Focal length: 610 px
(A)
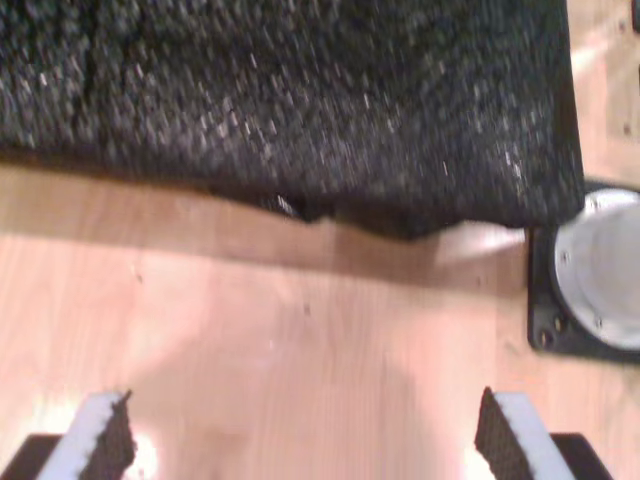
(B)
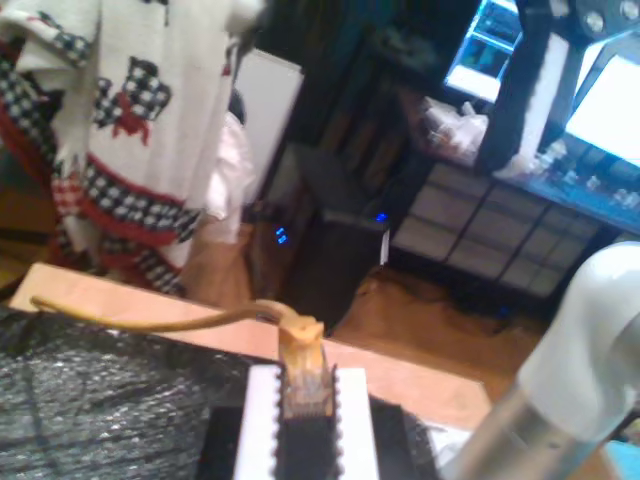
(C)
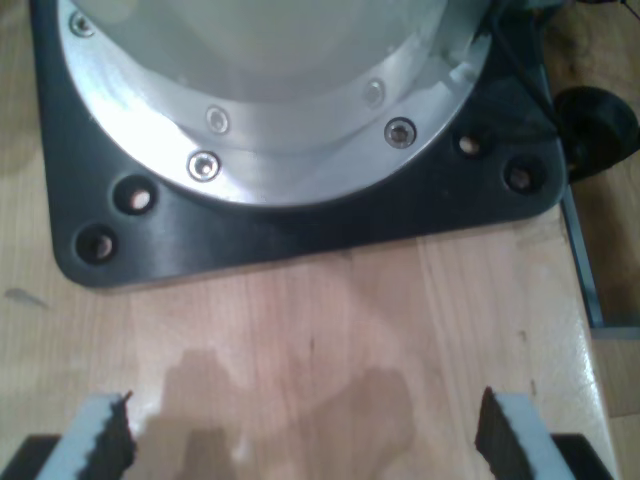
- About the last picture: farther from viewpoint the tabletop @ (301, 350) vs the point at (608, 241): the point at (608, 241)
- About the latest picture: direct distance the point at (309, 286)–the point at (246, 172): 4 cm
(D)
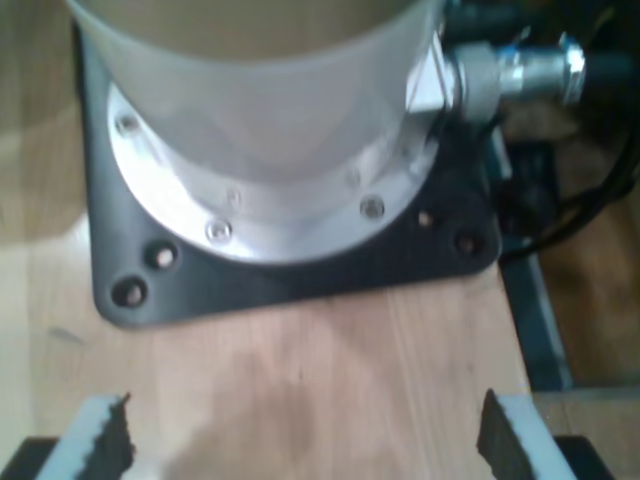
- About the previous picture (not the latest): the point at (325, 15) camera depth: 11 cm
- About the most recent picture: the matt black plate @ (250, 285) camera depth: 22 cm
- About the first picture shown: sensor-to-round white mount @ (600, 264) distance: 44 cm
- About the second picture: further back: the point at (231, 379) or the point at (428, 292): the point at (428, 292)
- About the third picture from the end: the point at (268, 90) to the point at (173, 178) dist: 101 cm
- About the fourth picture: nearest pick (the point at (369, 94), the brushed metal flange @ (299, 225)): the point at (369, 94)
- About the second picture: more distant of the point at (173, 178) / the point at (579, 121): the point at (579, 121)
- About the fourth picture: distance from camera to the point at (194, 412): 21 cm
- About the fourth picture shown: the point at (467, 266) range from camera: 22 cm
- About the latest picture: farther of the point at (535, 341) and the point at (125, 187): the point at (535, 341)
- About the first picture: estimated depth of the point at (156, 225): 40 cm
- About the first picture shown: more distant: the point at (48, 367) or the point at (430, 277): the point at (430, 277)
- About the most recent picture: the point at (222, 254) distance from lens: 21 cm
